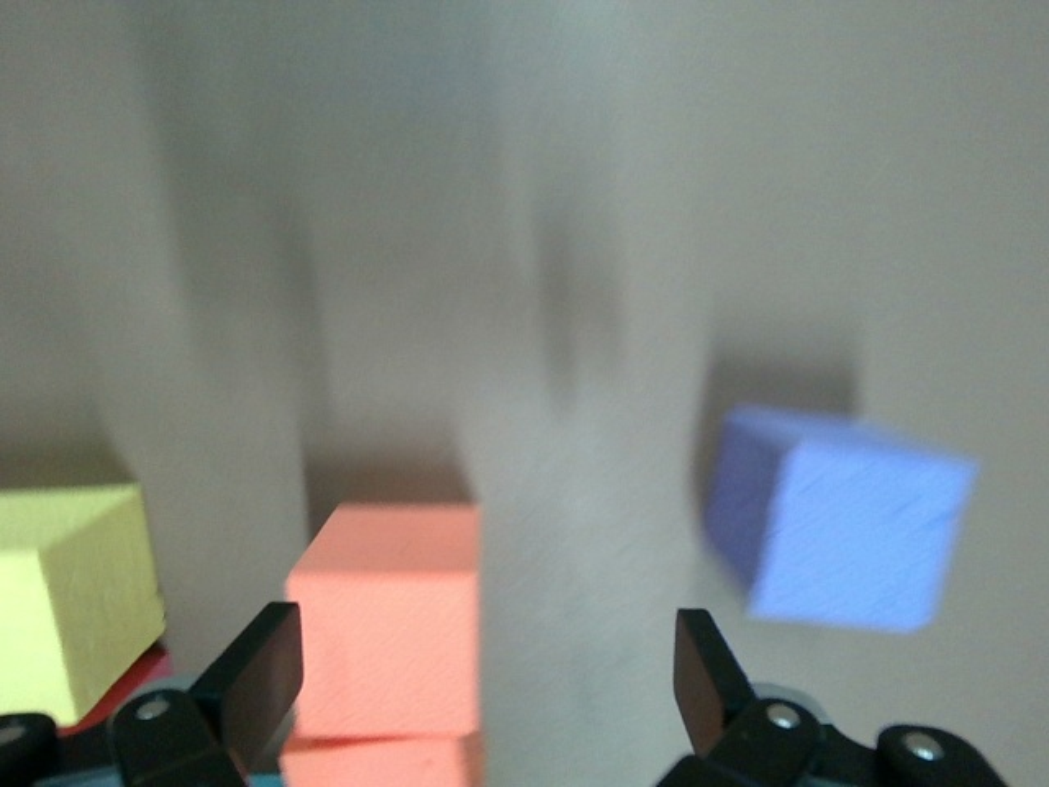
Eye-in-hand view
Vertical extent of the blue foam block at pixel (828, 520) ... 6 cm
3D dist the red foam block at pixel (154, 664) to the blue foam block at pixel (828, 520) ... 27 cm
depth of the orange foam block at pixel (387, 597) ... 19 cm
